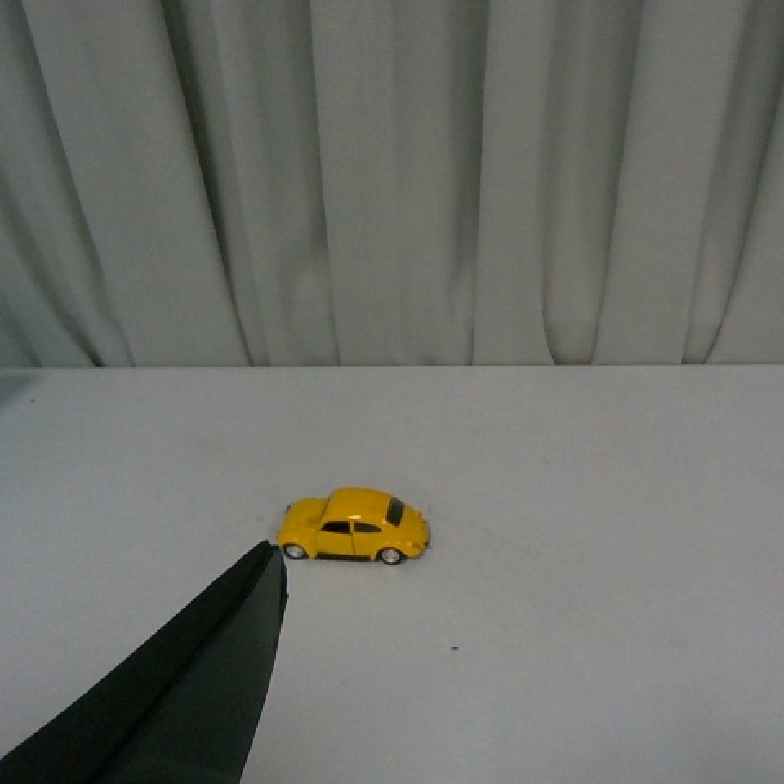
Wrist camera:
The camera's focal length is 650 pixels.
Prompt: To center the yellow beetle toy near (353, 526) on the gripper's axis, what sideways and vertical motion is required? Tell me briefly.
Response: Move 0.080 m to the left and 0.207 m down.

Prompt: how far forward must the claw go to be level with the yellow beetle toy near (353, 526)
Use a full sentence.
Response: The yellow beetle toy near (353, 526) lies ahead of the gripper tips, along the gripper axis, by 0.242 m.

